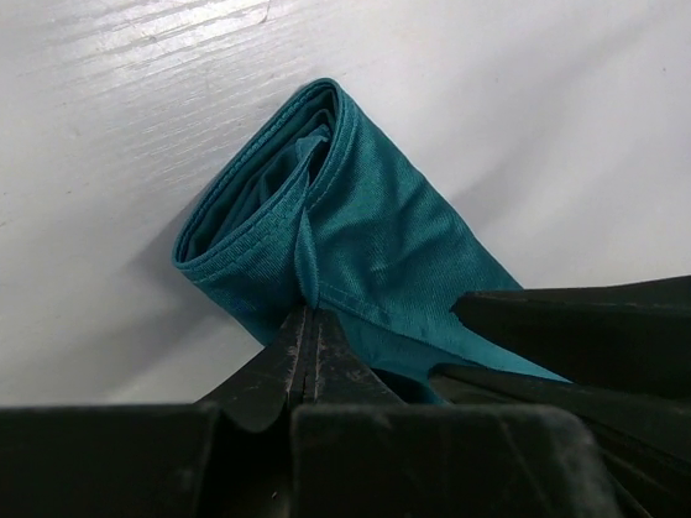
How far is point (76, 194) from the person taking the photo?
13.3 cm

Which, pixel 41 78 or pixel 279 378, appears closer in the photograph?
pixel 279 378

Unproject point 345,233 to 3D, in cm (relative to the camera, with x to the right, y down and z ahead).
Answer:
(0.0, -0.9, 17.5)

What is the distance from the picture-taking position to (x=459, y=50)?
8.06 inches

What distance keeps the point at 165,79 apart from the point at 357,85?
0.071m

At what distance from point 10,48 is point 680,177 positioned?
0.417 meters

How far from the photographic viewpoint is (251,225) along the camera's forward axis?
0.141 metres

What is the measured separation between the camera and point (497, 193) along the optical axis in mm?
242

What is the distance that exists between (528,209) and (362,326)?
12.8 cm

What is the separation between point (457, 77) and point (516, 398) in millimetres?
142

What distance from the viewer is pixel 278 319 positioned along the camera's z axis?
0.157 meters

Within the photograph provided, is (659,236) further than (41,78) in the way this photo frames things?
Yes

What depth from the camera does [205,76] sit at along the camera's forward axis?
0.146 meters

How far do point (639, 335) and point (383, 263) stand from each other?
0.089 meters

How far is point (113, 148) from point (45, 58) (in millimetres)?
27

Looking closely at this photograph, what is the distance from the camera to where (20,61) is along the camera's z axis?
0.389 feet

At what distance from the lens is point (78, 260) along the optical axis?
0.449 feet

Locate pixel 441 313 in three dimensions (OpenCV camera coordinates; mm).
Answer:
(41, 23, 206)

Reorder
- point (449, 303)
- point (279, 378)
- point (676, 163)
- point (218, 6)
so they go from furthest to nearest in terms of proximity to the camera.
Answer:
point (676, 163) > point (449, 303) > point (218, 6) > point (279, 378)

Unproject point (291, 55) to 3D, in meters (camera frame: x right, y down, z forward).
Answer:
(-0.018, -0.068, 0.161)

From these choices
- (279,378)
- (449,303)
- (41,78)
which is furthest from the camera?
(449,303)

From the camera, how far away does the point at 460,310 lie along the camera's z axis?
0.517 ft

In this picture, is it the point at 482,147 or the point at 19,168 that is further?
the point at 482,147
